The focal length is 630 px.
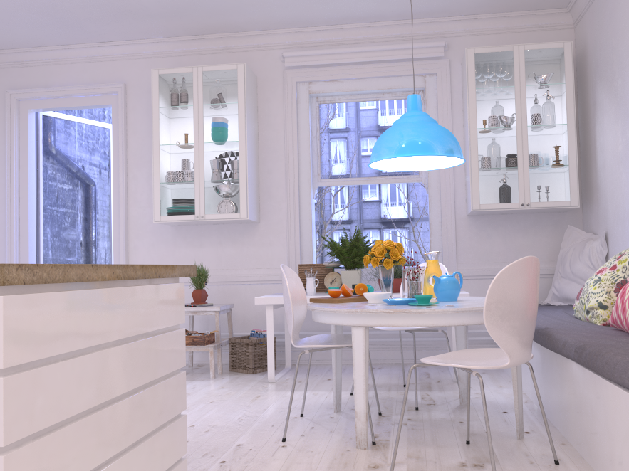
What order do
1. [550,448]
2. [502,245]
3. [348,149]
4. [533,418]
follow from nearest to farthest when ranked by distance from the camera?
[550,448] → [533,418] → [502,245] → [348,149]

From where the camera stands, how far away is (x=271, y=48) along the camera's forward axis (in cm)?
566

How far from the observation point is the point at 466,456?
8.75 ft

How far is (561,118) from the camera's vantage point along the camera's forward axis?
488 cm

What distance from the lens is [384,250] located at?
11.4 ft

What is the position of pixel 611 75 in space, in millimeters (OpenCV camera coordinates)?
(2072, -1116, 4367)

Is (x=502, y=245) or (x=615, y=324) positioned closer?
(x=615, y=324)

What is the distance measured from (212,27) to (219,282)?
2.22 meters

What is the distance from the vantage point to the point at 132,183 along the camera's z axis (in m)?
5.80

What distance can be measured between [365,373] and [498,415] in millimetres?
1013

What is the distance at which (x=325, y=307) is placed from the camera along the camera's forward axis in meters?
3.05

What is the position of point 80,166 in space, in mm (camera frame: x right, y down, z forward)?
(-2417, -718, 6605)

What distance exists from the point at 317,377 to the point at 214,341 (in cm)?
88

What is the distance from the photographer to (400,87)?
551 centimetres

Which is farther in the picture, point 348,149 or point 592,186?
point 348,149

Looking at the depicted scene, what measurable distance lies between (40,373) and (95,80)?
16.5 ft

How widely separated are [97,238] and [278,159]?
238 cm

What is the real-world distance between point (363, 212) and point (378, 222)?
0.25 meters

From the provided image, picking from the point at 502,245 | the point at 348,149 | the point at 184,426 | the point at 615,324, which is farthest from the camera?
the point at 348,149

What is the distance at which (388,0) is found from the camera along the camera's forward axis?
16.5ft

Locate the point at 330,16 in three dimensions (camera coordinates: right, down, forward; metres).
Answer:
(0.14, -1.84, 5.31)

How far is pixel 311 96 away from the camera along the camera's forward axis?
18.7ft

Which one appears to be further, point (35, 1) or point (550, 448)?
point (35, 1)
